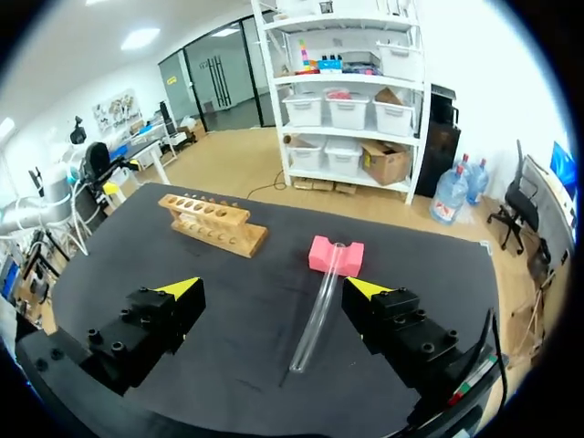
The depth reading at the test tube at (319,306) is 253 millimetres.
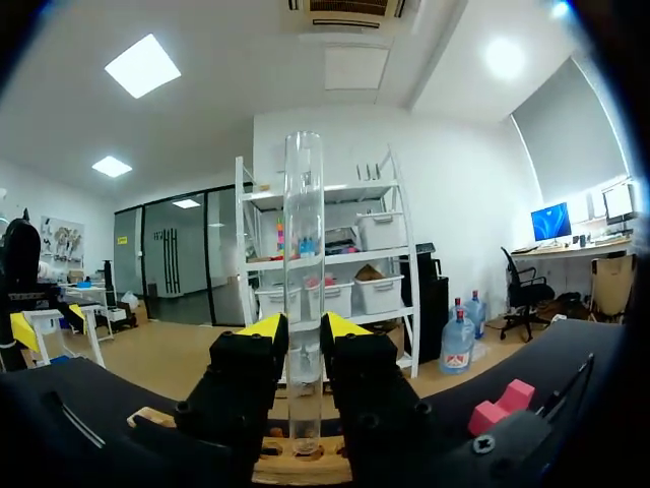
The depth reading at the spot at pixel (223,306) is 3114 millimetres.
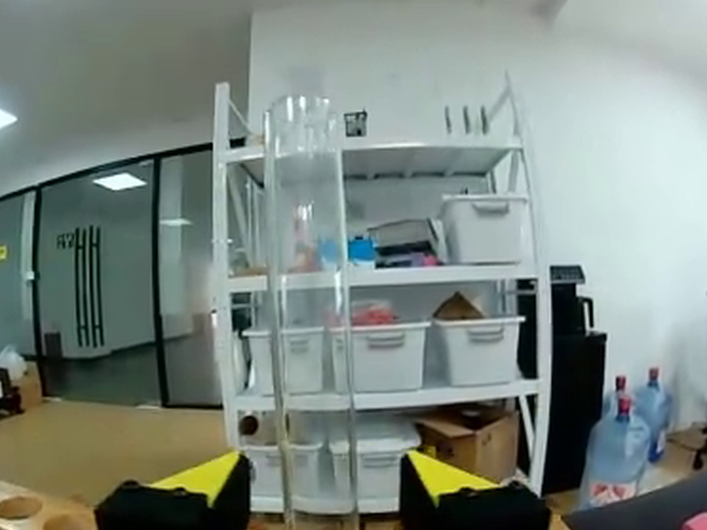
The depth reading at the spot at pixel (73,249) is 3245 millimetres.
